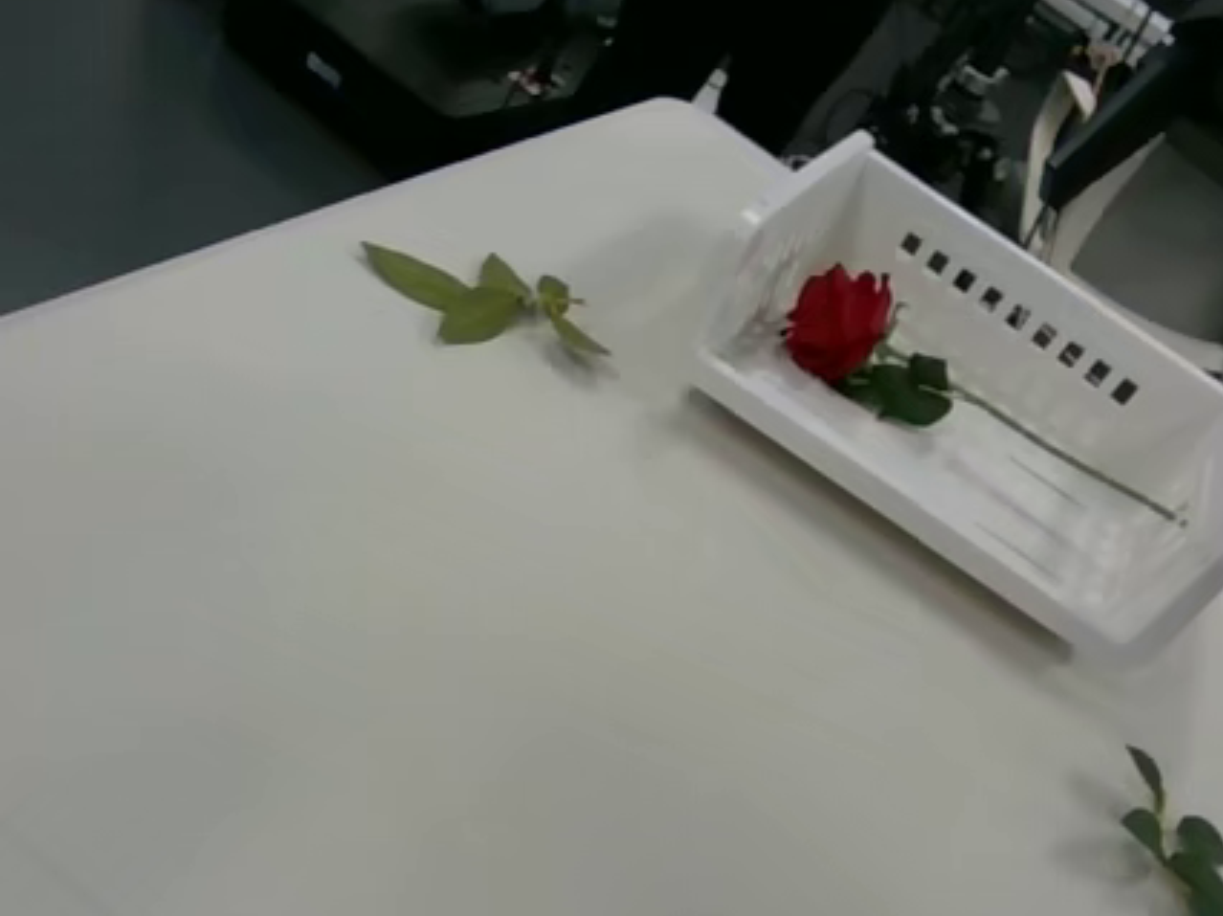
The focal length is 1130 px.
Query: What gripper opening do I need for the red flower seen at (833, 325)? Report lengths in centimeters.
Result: 6.1 cm
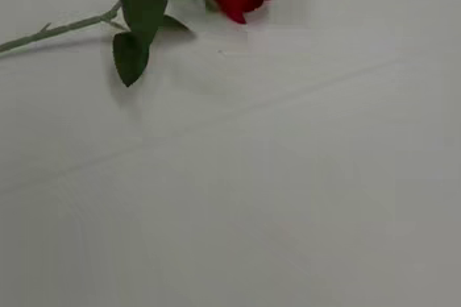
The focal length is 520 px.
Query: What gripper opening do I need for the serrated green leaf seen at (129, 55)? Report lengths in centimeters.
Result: 2.7 cm
